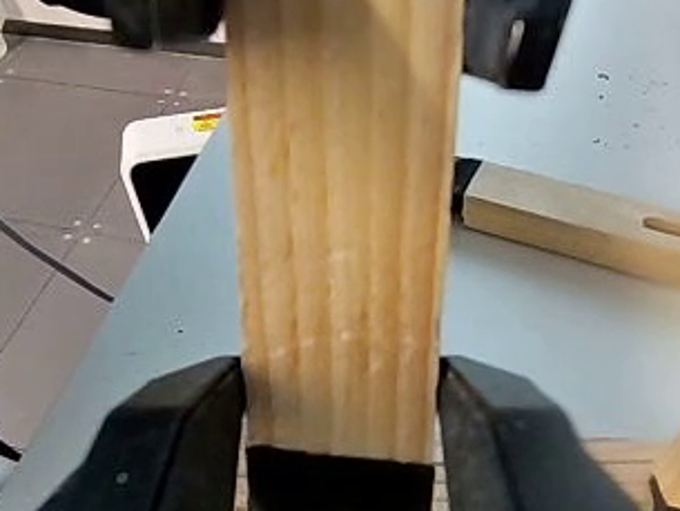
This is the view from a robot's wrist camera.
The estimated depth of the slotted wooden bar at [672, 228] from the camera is thirty-two centimetres.
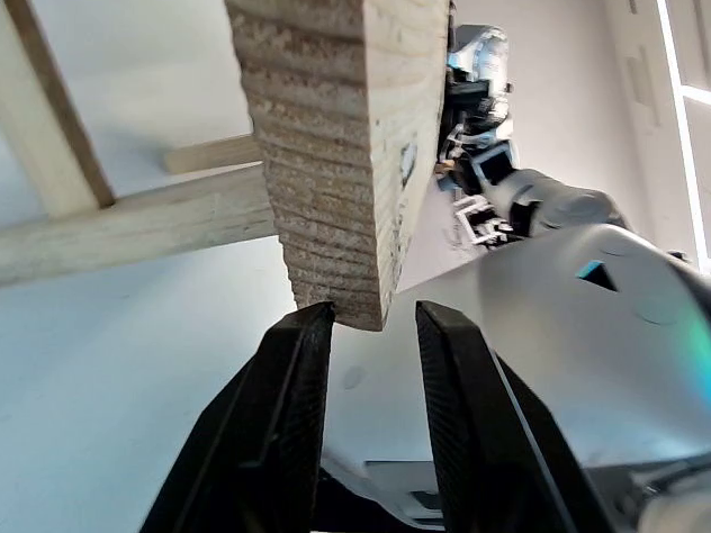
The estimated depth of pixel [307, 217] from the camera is nine centimetres.
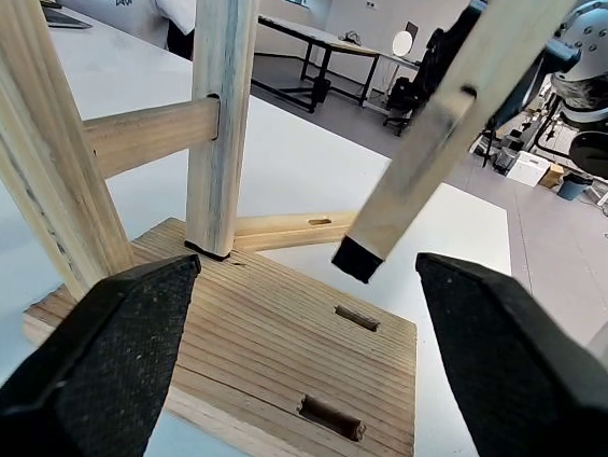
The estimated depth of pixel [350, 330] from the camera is twenty-five centimetres.
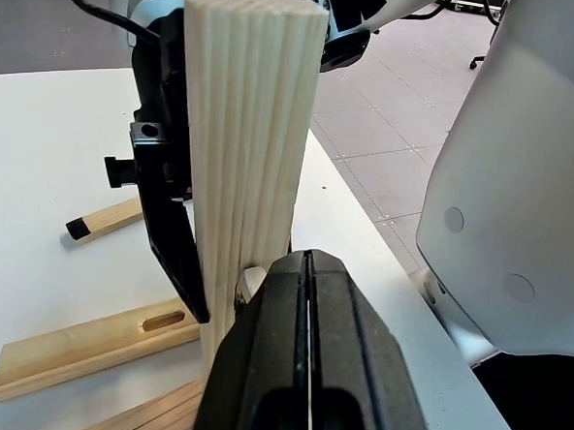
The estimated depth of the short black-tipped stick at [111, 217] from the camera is twenty-nine centimetres.
